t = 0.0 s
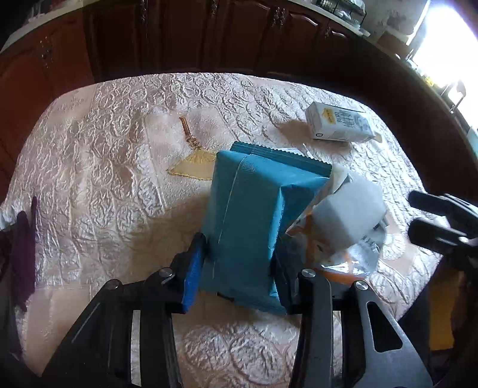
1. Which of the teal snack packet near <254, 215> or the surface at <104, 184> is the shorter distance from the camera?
the teal snack packet near <254, 215>
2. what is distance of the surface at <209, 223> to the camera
about 0.119 m
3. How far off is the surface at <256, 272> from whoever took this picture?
about 0.104 m
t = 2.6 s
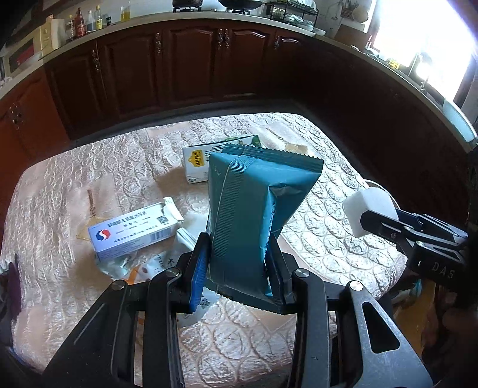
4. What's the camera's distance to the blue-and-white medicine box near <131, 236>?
about 0.178 m
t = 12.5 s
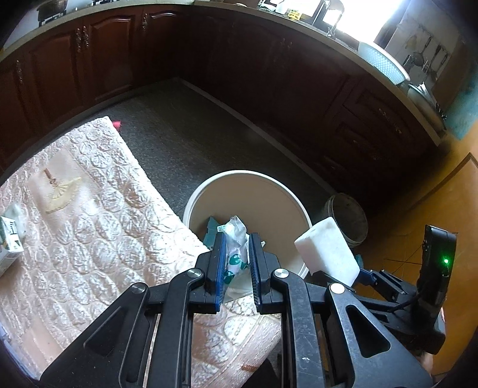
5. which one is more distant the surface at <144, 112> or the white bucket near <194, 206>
the surface at <144, 112>
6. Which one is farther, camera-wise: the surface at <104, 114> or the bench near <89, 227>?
the surface at <104, 114>
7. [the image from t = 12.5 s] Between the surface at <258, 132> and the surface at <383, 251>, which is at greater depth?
the surface at <258, 132>
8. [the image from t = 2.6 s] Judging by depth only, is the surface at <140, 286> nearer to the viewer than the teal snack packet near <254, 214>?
yes
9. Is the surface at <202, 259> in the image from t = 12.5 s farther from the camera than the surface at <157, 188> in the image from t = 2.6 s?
no
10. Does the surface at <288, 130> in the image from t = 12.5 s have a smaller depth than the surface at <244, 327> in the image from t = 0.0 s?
no
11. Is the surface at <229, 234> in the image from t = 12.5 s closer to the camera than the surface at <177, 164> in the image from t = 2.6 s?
yes
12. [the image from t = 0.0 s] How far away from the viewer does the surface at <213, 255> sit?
about 0.114 m
